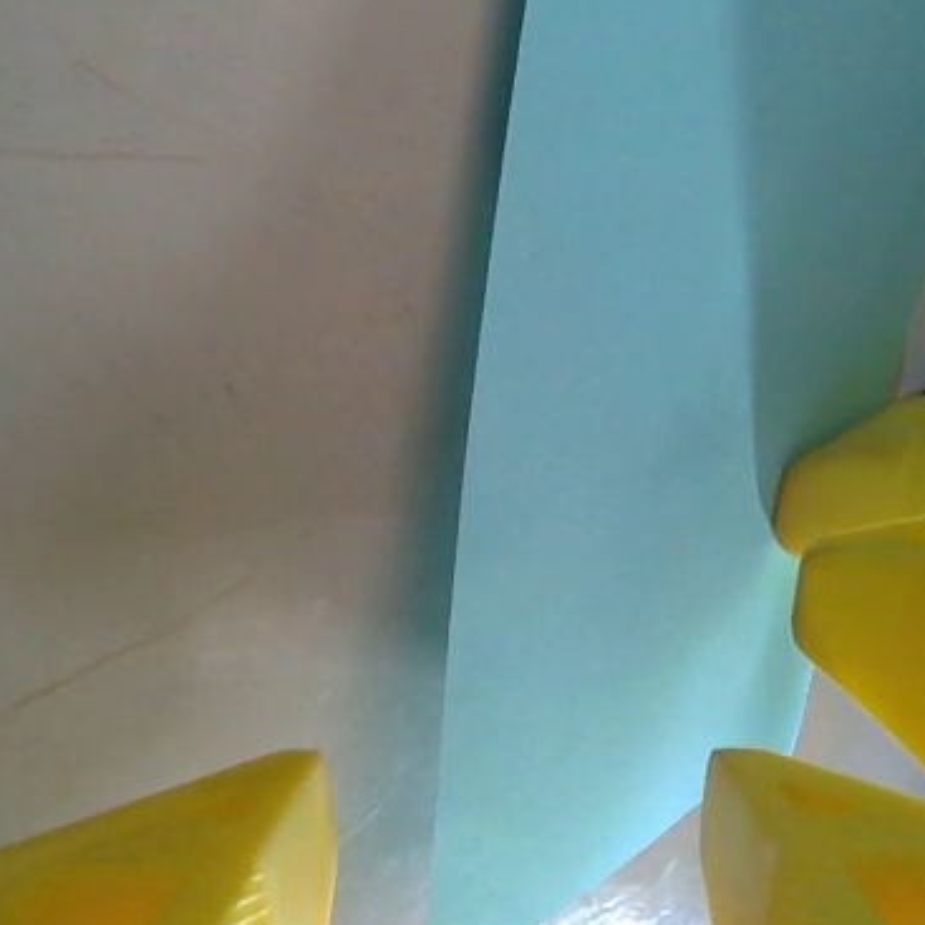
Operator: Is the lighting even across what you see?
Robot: No, soft shadows fall over much of the view, while there's a bright glare near the bottom.
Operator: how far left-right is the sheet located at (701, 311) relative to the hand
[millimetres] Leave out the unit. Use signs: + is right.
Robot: 25
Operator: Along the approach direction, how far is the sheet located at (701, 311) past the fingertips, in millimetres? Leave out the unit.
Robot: 59
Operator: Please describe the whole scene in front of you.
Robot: A light blue-green sheet, which looks like paper, is bent upward over a pale, scratched surface. Two yellow gripper fingers reach in from the bottom corners, and another pair of yellow tips at the right edge appears to be pinching the sheet.
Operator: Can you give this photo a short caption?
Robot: Yellow grippers around a light blue sheet
